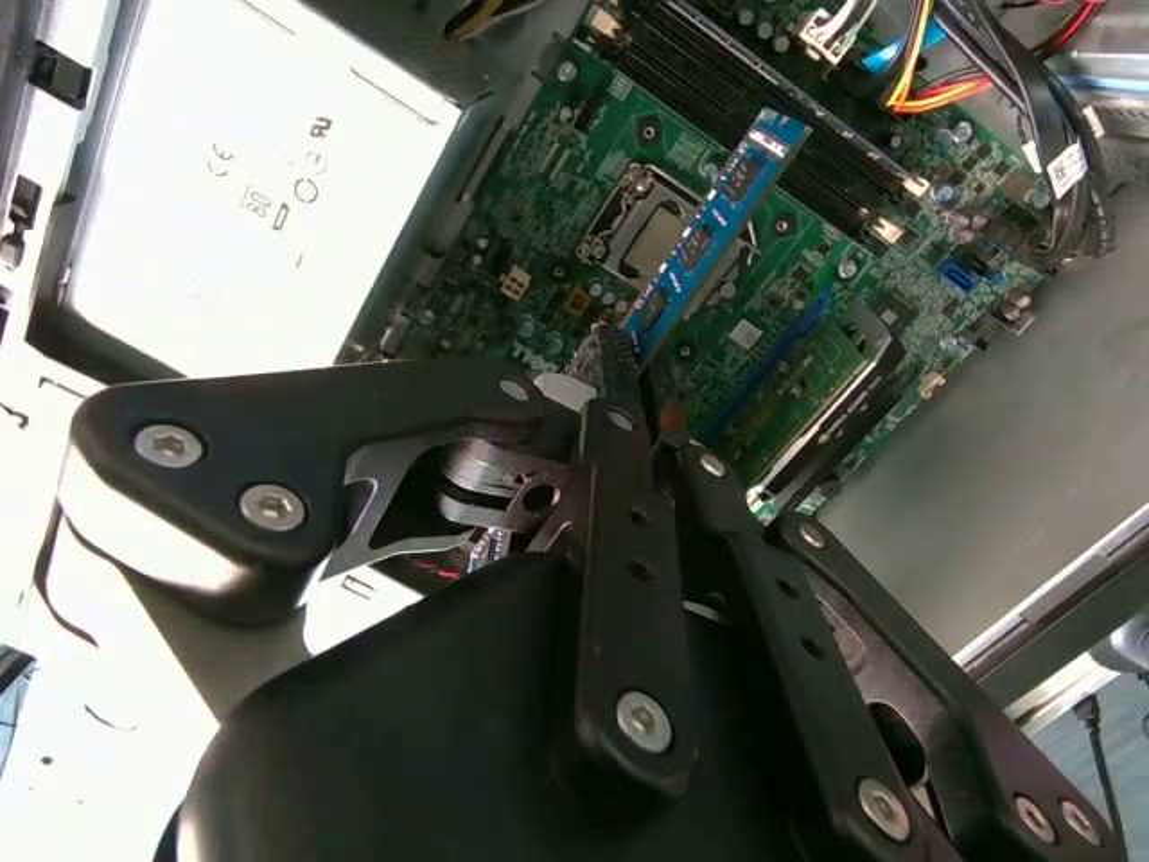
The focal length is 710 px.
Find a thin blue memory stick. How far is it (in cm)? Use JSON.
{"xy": [776, 135], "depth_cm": 14.5}
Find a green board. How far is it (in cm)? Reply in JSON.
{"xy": [521, 288], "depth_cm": 34.2}
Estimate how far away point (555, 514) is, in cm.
10.5
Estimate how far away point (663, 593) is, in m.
0.084
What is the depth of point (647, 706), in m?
0.068
